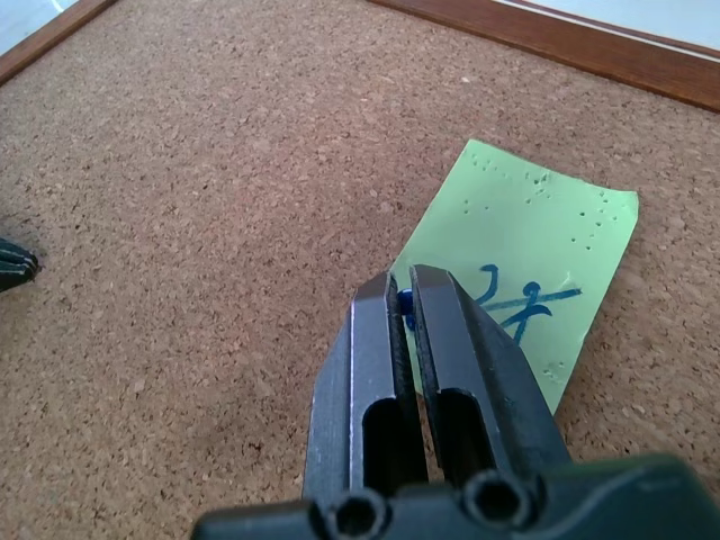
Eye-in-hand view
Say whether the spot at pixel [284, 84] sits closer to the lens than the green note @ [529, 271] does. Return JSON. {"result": false}
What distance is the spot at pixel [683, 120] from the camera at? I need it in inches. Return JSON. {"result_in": 5.6}
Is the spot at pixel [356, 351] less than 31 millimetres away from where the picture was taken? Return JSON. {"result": false}
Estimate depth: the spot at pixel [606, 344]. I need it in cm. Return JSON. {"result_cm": 11.3}
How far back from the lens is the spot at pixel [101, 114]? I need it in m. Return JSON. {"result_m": 0.183}
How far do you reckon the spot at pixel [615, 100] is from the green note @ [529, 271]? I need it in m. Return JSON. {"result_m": 0.077}
